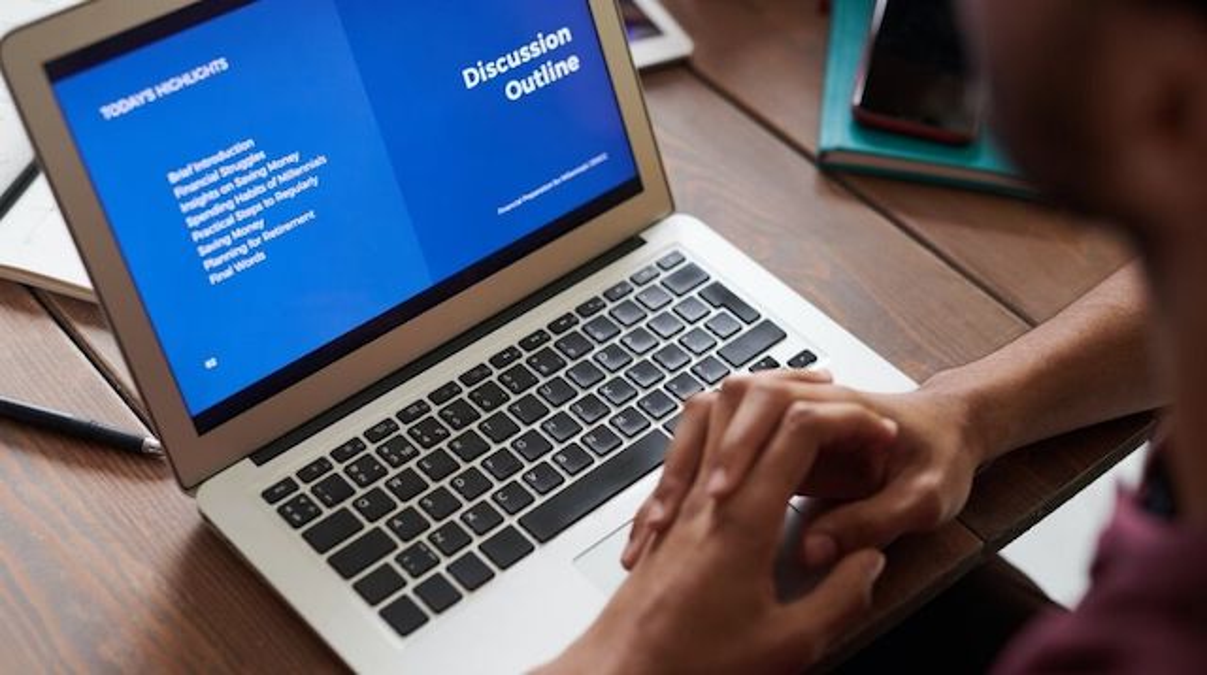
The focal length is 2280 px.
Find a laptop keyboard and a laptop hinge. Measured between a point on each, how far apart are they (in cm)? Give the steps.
Laptop keyboard: pixel (523, 440), depth ≈ 118.1 cm
Laptop hinge: pixel (438, 355), depth ≈ 122.7 cm
Gap in the image plane ≈ 6.4 cm
Depth gap = 122.7 - 118.1 = 4.6 cm
Total distance = √(gap in the image plane² + depth gap²) = √(6.4² + 4.6²) = 7.9 cm
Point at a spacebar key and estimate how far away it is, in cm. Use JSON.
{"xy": [596, 487], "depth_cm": 116.3}
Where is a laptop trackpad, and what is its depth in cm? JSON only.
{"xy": [615, 572], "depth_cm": 112.9}
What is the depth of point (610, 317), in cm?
124.8
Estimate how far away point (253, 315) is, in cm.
116.1
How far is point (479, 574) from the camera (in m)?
1.12
